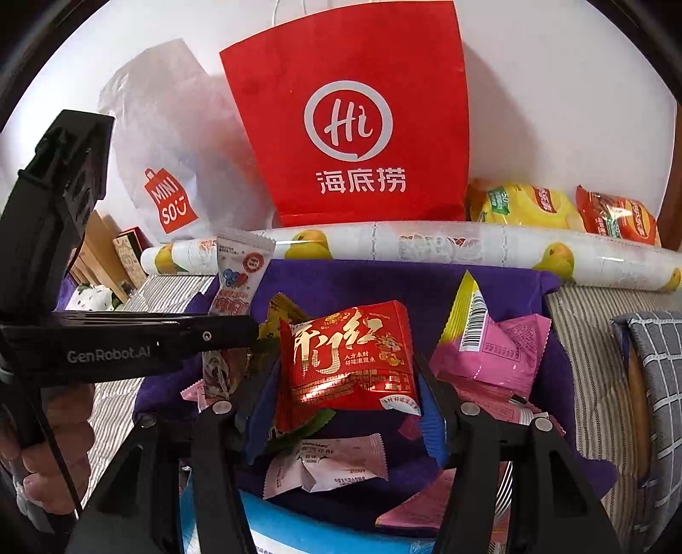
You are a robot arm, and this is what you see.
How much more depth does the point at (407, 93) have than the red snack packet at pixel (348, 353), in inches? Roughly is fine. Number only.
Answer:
3
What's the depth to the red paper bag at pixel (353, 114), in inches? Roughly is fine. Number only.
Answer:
8
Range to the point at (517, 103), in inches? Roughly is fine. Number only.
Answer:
9
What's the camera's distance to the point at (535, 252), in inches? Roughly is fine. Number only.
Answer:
8
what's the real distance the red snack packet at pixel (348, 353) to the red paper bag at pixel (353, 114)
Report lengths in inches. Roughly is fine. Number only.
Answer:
8
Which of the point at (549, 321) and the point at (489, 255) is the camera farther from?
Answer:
point at (489, 255)
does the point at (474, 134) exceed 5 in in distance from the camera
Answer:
Yes.
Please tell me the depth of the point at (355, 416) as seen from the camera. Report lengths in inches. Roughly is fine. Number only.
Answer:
7
